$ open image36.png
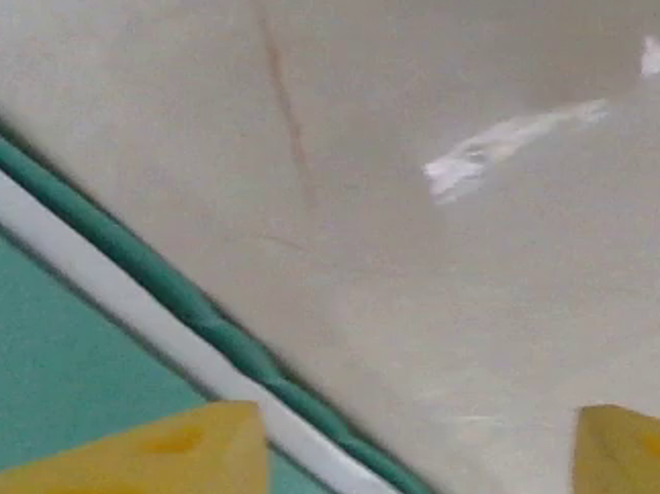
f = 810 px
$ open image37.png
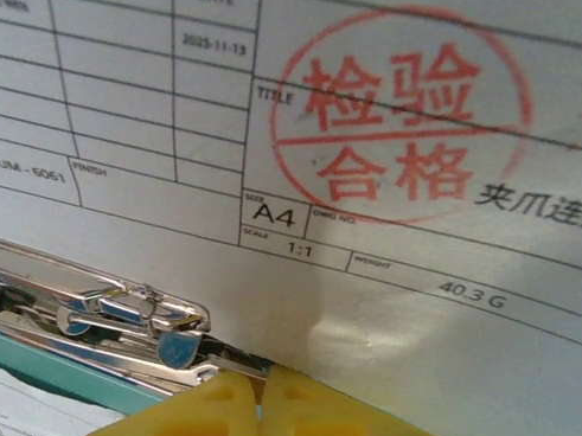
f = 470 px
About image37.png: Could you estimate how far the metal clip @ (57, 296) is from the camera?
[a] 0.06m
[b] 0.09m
b
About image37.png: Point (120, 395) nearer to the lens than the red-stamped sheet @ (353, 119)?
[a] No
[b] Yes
a
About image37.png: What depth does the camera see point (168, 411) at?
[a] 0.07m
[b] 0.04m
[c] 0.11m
a
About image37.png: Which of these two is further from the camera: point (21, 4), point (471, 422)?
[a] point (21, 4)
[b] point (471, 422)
b
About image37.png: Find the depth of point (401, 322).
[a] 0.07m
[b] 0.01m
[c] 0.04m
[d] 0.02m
a
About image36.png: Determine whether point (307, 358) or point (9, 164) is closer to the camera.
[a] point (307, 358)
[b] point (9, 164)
b
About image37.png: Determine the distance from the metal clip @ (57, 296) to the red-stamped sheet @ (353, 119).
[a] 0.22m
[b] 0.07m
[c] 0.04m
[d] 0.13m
b
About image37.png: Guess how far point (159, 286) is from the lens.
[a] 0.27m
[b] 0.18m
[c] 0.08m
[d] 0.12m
c
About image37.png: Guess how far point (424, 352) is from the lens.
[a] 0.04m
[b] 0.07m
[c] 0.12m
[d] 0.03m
b
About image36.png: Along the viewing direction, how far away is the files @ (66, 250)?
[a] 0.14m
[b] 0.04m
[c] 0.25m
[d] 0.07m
a
